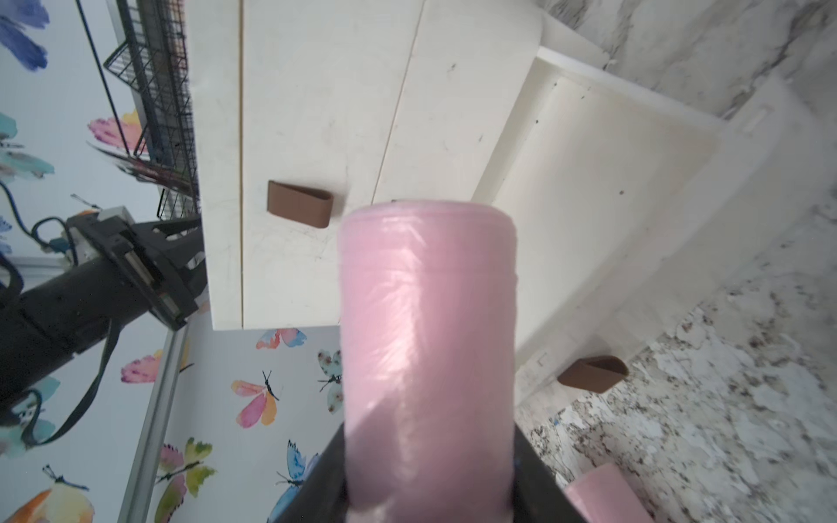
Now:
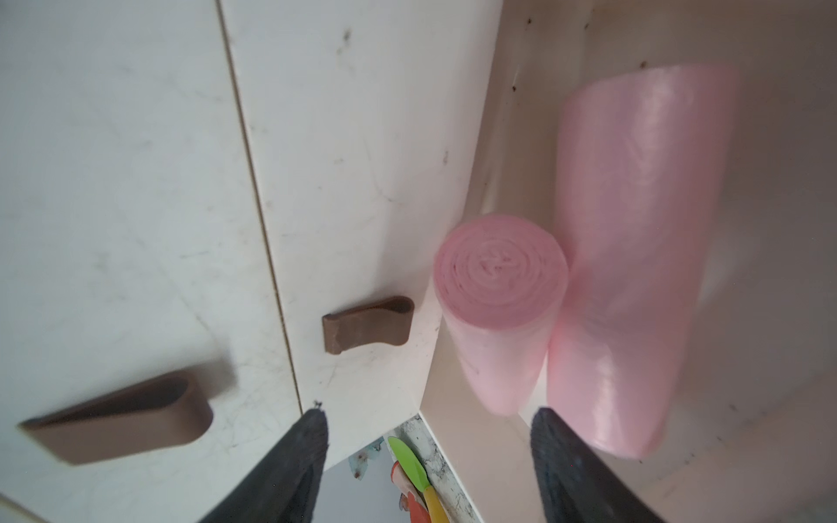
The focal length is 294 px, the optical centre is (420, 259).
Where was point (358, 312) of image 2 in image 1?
hidden
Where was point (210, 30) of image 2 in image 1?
[407, 51]
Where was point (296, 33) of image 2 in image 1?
[434, 60]
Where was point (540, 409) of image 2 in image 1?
moved
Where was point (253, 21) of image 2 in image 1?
[422, 52]
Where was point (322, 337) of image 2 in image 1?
hidden
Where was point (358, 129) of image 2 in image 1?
[444, 107]
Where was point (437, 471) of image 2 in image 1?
hidden
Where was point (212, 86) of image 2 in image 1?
[398, 70]
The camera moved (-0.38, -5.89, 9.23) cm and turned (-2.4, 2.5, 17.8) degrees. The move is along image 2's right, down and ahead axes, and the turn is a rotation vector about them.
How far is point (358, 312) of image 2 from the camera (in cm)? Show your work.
Match in image 1: hidden, so can't triangulate
Depth by eye ≈ 11.7 cm
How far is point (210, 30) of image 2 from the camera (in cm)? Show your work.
Match in image 1: (407, 51)
Lens distortion: small, but non-square pixels can throw off triangulation
Depth by eye ≈ 5.9 cm
